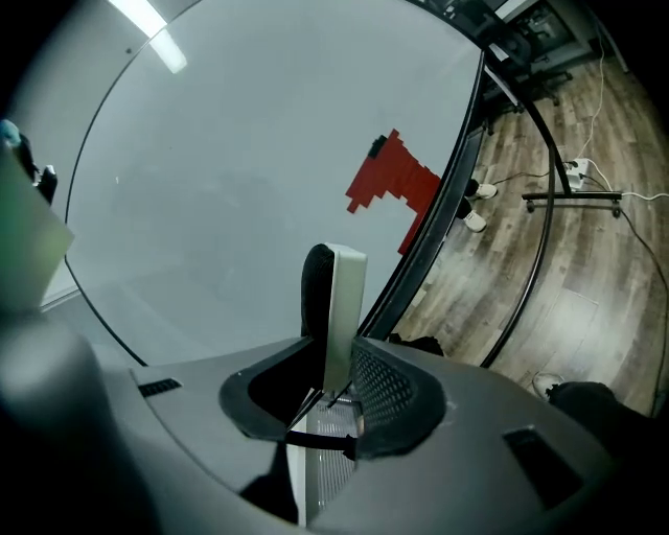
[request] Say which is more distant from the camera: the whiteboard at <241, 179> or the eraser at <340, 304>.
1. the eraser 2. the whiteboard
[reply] 2
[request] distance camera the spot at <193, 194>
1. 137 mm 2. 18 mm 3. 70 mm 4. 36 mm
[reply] 1
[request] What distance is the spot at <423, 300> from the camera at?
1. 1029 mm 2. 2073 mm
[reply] 1
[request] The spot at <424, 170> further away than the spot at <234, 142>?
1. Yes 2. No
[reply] 1
